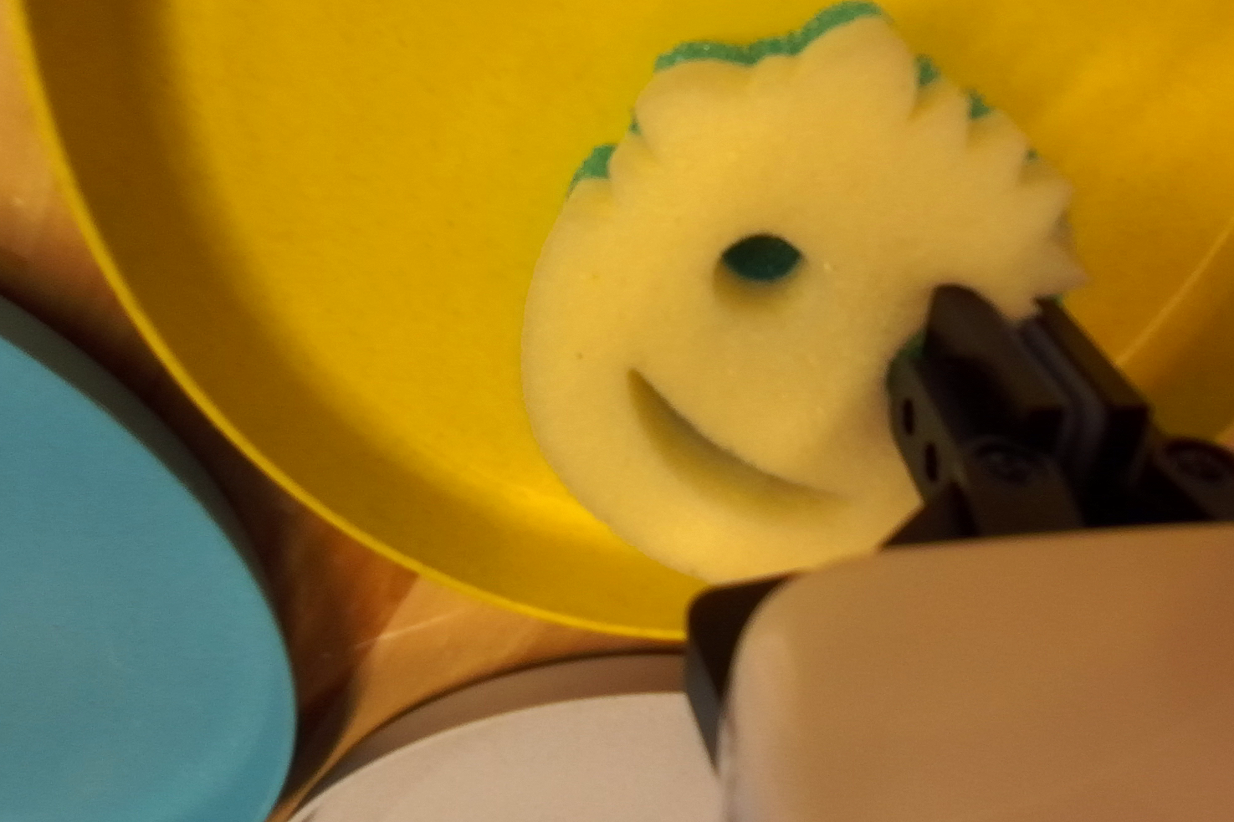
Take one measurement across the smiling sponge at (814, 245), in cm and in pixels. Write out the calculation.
True size ~ 9.6 cm
Edge pixels: (609, 525), (939, 76)
Apparent size = sqrt((939 - 609)**2 + (525 - 76)**2) = 557 px
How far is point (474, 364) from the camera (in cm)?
19.9
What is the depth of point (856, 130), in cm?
13.3
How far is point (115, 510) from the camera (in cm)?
21.2
